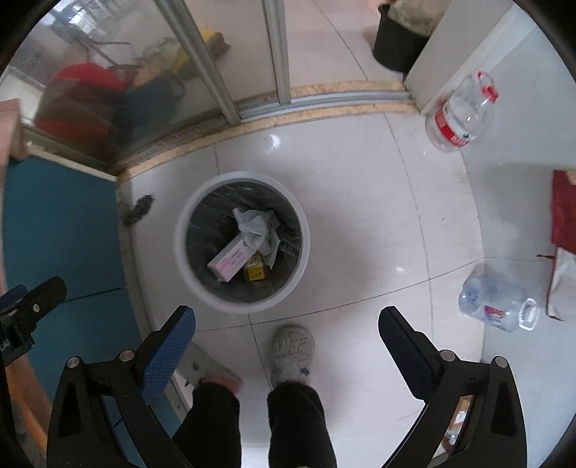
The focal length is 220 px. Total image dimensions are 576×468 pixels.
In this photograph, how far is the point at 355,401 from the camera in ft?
2.212

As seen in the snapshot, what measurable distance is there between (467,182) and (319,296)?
758mm

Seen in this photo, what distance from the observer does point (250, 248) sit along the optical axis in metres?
0.510

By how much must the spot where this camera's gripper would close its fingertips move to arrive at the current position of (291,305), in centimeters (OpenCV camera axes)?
(1.8, 15.2, 55.7)

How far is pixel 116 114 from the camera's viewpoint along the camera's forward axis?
43.5 cm

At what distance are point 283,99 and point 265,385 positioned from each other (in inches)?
39.57

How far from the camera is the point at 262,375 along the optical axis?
688 mm

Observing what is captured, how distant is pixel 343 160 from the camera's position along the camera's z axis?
0.682m

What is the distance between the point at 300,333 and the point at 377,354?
0.971ft

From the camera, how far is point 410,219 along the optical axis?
672mm

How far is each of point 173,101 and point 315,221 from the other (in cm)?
57.7

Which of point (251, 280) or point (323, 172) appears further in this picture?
point (323, 172)

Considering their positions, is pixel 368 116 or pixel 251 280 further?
pixel 368 116

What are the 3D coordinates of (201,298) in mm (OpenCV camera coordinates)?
(-163, 103, 405)

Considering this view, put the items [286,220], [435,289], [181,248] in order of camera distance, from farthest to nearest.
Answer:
[435,289] > [286,220] > [181,248]

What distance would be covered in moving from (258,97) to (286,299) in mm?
682

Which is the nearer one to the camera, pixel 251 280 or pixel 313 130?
pixel 251 280

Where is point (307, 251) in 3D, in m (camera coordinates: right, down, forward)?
(0.039, 0.013, 0.402)

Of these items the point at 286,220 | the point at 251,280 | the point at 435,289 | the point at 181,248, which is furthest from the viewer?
the point at 435,289

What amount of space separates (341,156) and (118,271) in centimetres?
82.1

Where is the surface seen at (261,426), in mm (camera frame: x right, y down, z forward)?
(-98, 734, 685)

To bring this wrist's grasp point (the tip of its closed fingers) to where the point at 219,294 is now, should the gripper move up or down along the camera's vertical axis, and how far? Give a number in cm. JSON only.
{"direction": "down", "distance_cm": 6.3}

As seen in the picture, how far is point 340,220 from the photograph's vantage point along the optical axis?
2.237 ft

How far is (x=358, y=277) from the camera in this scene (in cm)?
67.9

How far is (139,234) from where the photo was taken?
0.705m

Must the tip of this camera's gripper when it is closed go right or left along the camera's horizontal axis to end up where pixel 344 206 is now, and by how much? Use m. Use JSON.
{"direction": "right", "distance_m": 0.183}

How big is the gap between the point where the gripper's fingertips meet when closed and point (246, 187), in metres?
0.359
